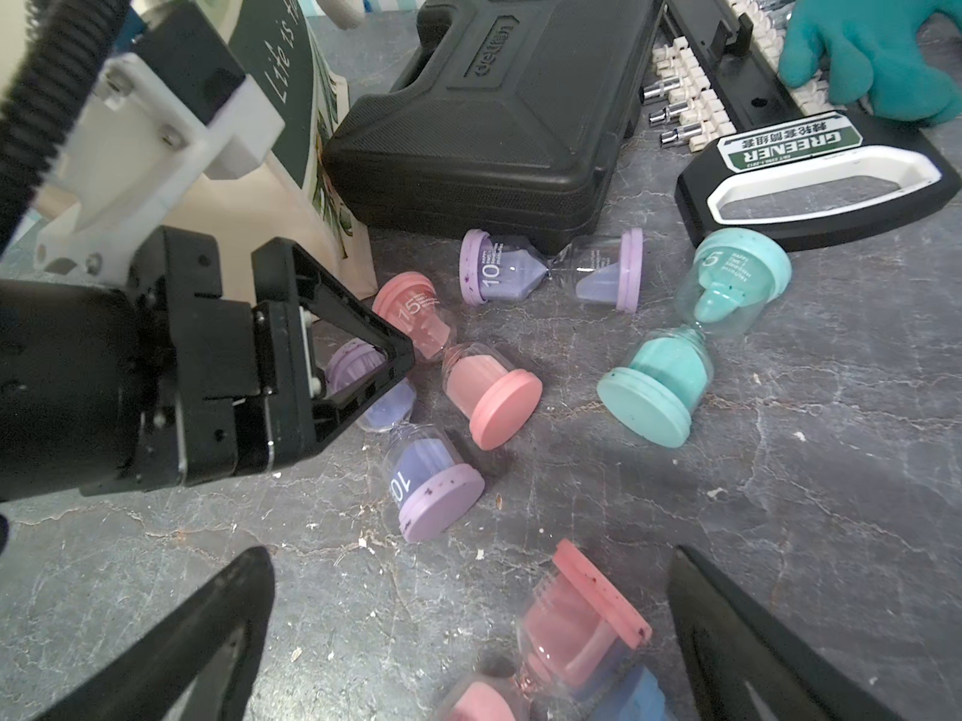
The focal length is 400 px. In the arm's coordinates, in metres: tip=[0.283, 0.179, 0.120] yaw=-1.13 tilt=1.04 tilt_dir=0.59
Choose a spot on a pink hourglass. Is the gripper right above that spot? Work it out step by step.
Pink hourglass: pixel (578, 617)
Spot straight below the gripper: (531, 599)
Offset right in the image: about 0.021 m
Offset up in the image: about -0.007 m
Image right, in the arm's axes = (cos(yaw), sin(yaw)) = (cos(-1.13), sin(-1.13)) = (0.427, -0.904)
Image up, in the arm's axes = (-sin(yaw), cos(yaw)) = (0.904, 0.427)
Move = offset right * image right + offset up * image up = 0.021 * (0.427, -0.904) + (-0.007) * (0.904, 0.427) = (0.003, -0.022) m
Target = tip + move = (0.283, 0.179) + (0.003, -0.022) = (0.286, 0.157) m
Distance to move = sqrt(0.003^2 + (-0.022)^2) = 0.022 m
Lined up (within 0.02 m)? 0.022 >= 0.02, so no
